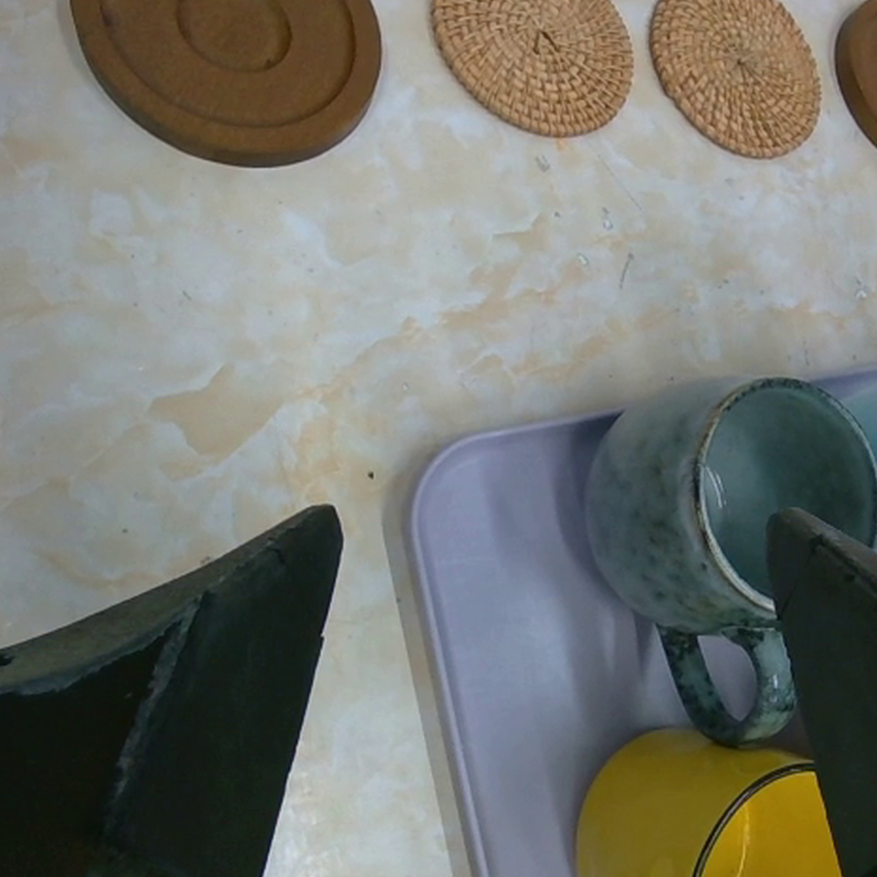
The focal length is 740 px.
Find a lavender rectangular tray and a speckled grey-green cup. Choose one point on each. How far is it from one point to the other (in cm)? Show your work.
Lavender rectangular tray: pixel (553, 676), depth ≈ 28.8 cm
Speckled grey-green cup: pixel (693, 470), depth ≈ 22.8 cm
Difference across the image ≈ 9.4 cm
Depth difference = 28.8 - 22.8 = 6.0 cm
Straight-line distance = √(difference across the image² + depth difference²) = √(9.4² + 6.0²) = 11.2 cm
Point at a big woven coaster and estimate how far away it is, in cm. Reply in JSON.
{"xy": [536, 49], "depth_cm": 33.4}
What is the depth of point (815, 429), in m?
0.27
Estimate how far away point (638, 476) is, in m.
0.25
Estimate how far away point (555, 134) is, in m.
0.33
